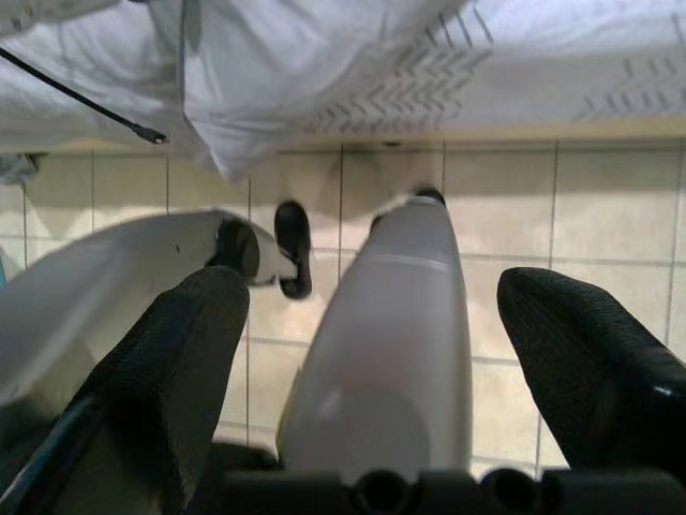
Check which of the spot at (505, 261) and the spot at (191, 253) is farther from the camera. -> spot at (505, 261)
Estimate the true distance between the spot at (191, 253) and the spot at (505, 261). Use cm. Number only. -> 50.9
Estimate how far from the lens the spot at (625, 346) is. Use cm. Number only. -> 6.5
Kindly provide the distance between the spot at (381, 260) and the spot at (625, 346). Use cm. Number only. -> 18.2
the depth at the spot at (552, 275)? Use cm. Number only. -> 9.1
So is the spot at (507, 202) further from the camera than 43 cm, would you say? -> yes
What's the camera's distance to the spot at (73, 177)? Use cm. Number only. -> 85.9
